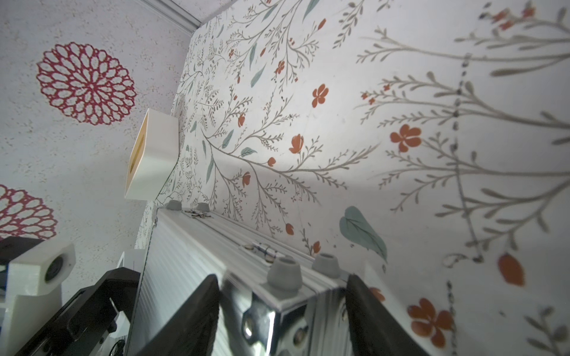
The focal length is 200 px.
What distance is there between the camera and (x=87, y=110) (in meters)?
0.494

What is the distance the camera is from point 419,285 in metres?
0.093

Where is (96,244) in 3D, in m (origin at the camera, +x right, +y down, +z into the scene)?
(-0.546, 0.191, 0.585)

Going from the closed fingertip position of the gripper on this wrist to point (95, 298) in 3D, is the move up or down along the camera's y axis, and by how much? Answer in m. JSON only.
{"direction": "down", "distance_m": 0.064}

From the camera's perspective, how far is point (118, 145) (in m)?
0.549

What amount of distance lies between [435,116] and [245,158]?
0.568ft

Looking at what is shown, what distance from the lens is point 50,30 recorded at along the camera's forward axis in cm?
42.6

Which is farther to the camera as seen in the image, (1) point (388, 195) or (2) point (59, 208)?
(2) point (59, 208)

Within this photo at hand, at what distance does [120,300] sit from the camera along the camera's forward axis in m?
0.220

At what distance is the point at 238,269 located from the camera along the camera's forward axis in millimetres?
94

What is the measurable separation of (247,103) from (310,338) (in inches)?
8.80

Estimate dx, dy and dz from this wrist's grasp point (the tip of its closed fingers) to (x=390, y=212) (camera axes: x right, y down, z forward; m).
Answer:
(0.058, -0.032, 0.012)

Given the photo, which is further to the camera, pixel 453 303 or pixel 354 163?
pixel 354 163

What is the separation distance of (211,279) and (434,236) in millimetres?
104

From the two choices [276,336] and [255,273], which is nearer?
[276,336]

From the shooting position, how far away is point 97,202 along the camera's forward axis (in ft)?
1.831

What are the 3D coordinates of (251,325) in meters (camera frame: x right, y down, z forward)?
(-0.012, 0.053, 0.076)

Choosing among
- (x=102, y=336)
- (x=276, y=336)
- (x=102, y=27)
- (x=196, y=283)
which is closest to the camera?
(x=276, y=336)

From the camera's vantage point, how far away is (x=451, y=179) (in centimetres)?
9.2

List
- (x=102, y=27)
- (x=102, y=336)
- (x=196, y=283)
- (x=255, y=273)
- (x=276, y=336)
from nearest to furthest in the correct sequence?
(x=276, y=336) < (x=255, y=273) < (x=196, y=283) < (x=102, y=336) < (x=102, y=27)

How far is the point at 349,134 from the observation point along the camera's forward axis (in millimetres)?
134

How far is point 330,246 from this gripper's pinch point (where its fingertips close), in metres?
0.047

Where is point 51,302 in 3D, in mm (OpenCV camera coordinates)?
(-211, 109, 181)

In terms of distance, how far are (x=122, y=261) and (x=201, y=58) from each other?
430 mm

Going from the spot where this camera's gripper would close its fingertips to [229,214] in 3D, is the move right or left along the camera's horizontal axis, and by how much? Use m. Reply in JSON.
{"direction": "left", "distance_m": 0.061}

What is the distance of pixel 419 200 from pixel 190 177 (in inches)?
13.10

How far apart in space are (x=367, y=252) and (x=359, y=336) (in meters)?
0.041
